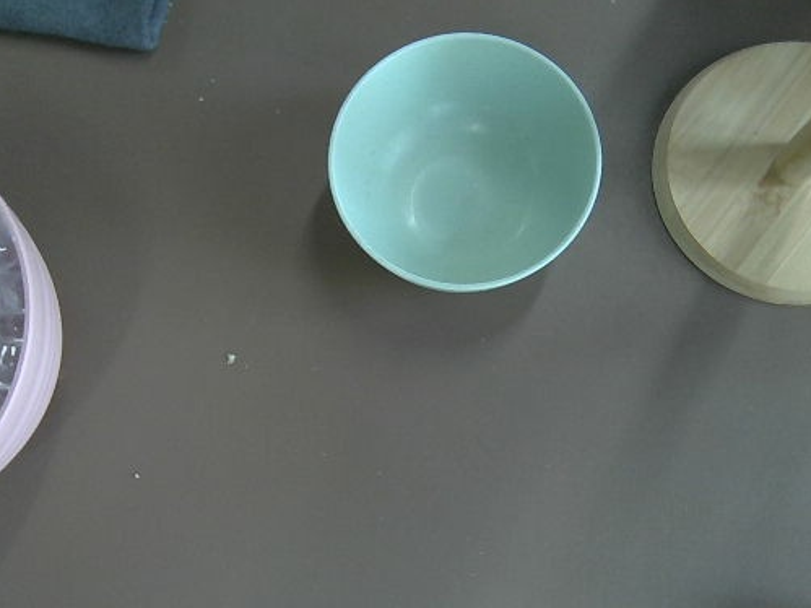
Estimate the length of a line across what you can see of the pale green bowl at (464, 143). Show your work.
True span: about 13.3 cm
Opposite edges: (329, 161), (600, 161)
Span in the image = 600 - 329 = 271 px
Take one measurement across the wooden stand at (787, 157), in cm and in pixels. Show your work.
True span: about 14.7 cm
Opposite edges: (787, 43), (787, 303)
Span in the image = 303 - 43 = 260 px
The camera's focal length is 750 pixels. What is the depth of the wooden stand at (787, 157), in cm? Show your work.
Depth = focal length * true span / span in the image = 750 * 14.7 / 260 = 42.4 cm
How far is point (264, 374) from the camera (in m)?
0.417
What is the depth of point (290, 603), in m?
0.399
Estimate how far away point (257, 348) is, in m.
0.419
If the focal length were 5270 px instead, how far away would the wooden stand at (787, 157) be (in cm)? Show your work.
Depth = focal length * true span / span in the image = 5270 * 14.7 / 260 = 298.0 cm
